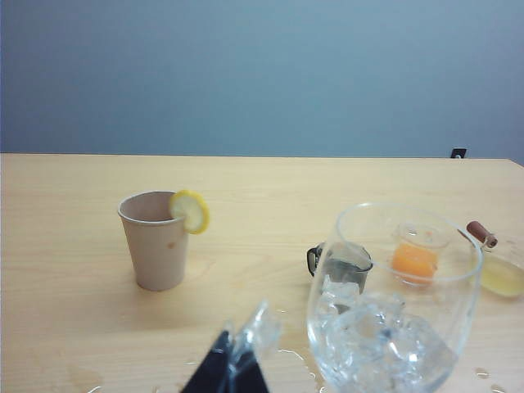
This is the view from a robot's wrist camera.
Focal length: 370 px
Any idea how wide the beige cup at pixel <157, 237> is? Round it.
6cm
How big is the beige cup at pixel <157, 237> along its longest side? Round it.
11cm
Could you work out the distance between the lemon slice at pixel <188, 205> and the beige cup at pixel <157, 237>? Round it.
5cm
